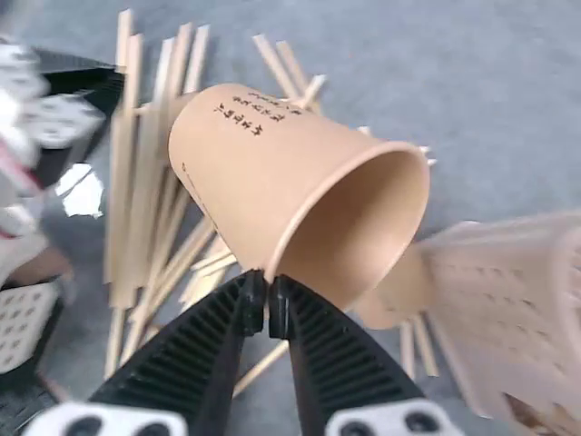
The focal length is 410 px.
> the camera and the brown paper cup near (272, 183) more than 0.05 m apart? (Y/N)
Y
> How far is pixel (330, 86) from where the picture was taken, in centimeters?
~32.3 cm
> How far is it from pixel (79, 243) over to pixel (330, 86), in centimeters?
~22.0 cm
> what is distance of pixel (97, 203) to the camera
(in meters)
~0.293 m
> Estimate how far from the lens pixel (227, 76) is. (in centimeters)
~31.1 cm
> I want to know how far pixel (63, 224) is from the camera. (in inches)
~11.4 in
